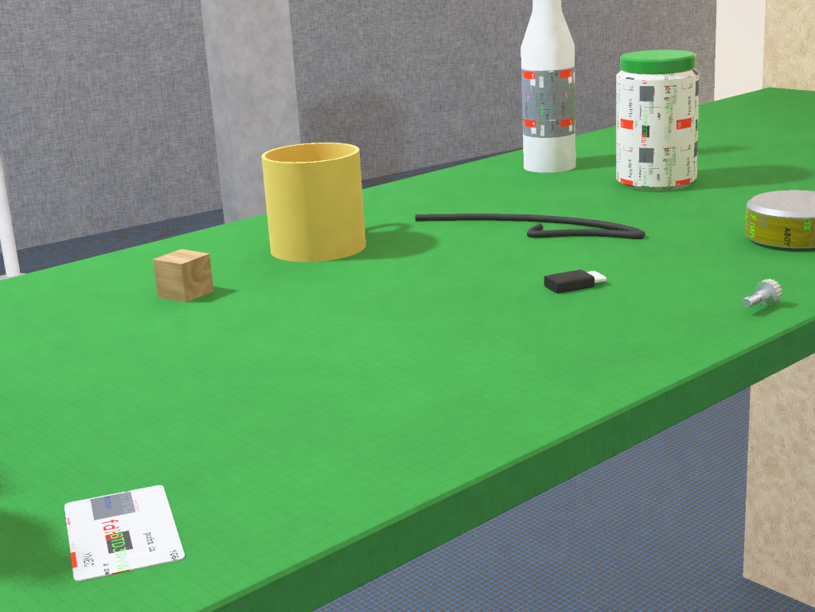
**Question:** Distance from camera: which is greater, the cube at pixel (183, 275) or pixel (731, 417)?
**Answer:** pixel (731, 417)

**Question:** Depth of the card at pixel (122, 533) from the viewer?
**Answer:** 62 centimetres

**Question:** Tell me whether the bolt at pixel (764, 294) is closer to the camera than pixel (549, 166).
**Answer:** yes

**Question:** closer to camera: pixel (112, 494) or pixel (598, 492)?
**Answer:** pixel (112, 494)

